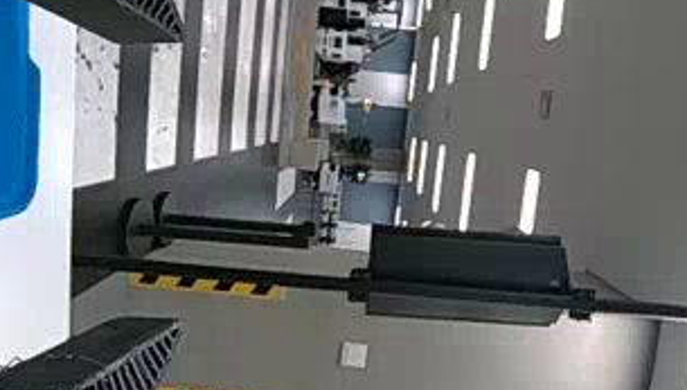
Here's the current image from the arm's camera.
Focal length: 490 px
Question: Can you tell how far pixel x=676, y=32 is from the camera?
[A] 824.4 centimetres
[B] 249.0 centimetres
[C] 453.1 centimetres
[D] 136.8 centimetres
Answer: B

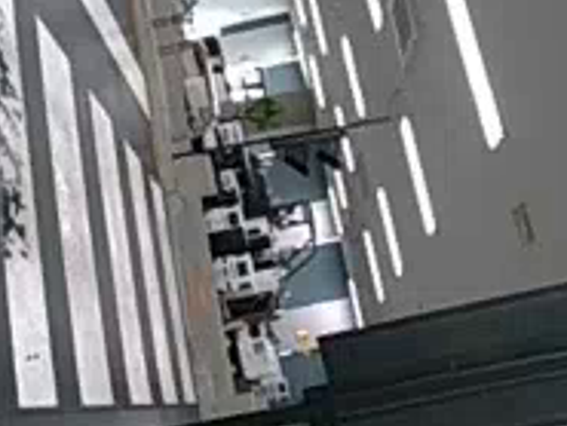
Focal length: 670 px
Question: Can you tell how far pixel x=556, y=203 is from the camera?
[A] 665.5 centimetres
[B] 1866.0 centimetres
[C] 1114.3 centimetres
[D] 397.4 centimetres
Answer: D

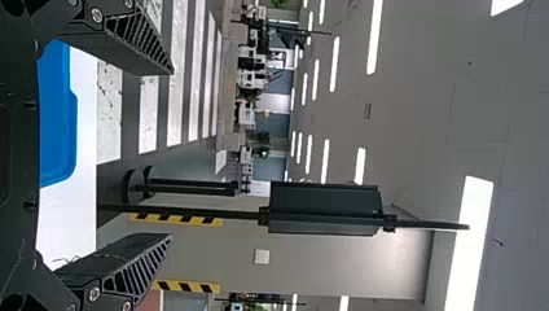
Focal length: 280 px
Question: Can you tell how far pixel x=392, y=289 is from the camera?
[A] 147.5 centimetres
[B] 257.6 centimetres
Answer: B

